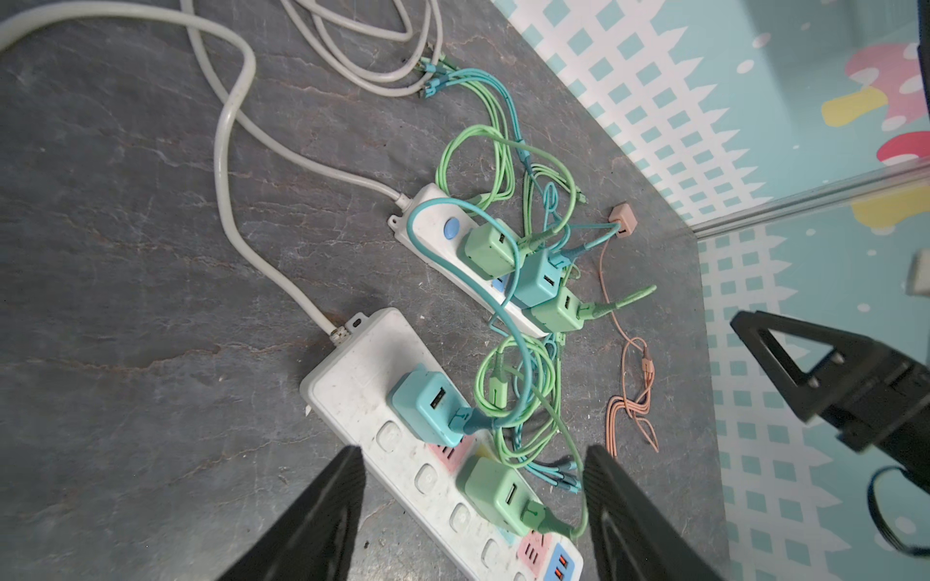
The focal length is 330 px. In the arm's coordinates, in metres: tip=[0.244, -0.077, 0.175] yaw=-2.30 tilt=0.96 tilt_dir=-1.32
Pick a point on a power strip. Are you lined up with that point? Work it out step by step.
Power strip: at (350, 382)
Where the gripper would land if lowered vertically: (325, 422)
Error right in the picture ≈ 0.012 m
Error up in the picture ≈ 0.023 m
Picture right, in the arm's axes = (cos(yaw), sin(yaw)) = (cos(-2.30), sin(-2.30)) = (-0.666, -0.746)
Picture up, in the arm's axes = (-sin(yaw), cos(yaw)) = (0.746, -0.666)
Move = error right × picture right + error up × picture up = 0.012 × (-0.666, -0.746) + 0.023 × (0.746, -0.666) = (0.009, -0.024) m
Target = tip + move = (0.244, -0.077) + (0.009, -0.024) = (0.253, -0.101) m
Length of the move = √(0.009² + (-0.024)²) = 0.026 m
Lined up (within 0.02 m)? 0.026 ≥ 0.02, so no
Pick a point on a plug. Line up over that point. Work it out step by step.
Plug: at (424, 398)
Where the gripper would land if lowered vertically: (325, 422)
Error right in the picture ≈ 0.041 m
Error up in the picture ≈ 0.014 m
Picture right, in the arm's axes = (cos(yaw), sin(yaw)) = (cos(-2.30), sin(-2.30)) = (-0.666, -0.746)
Picture up, in the arm's axes = (-sin(yaw), cos(yaw)) = (0.746, -0.666)
Move = error right × picture right + error up × picture up = 0.041 × (-0.666, -0.746) + 0.014 × (0.746, -0.666) = (-0.017, -0.040) m
Target = tip + move = (0.244, -0.077) + (-0.017, -0.040) = (0.227, -0.117) m
Length of the move = √((-0.017)² + (-0.040)²) = 0.043 m
Already lined up (within 0.02 m)? 0.043 ≥ 0.02, so no
